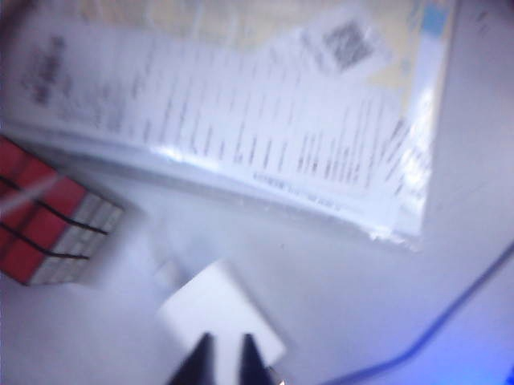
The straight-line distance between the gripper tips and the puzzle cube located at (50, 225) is 14 centimeters.
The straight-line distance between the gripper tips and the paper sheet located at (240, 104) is 19 centimeters.
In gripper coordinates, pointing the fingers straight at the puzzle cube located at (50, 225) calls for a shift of 10 centimeters to the left and 3 centimeters down.
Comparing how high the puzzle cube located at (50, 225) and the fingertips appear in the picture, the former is higher.
